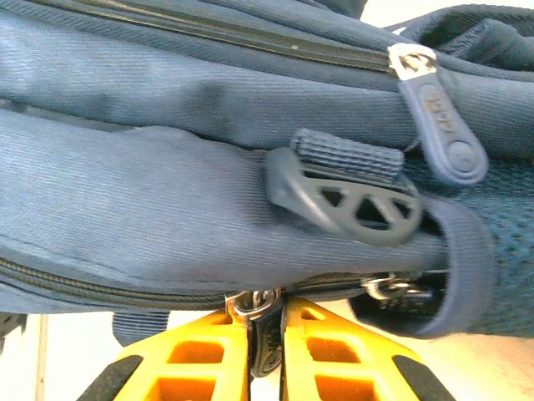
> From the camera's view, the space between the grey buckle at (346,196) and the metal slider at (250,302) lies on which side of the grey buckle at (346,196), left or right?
left
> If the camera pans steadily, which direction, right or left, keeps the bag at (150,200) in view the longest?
left
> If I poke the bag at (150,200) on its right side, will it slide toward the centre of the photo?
no
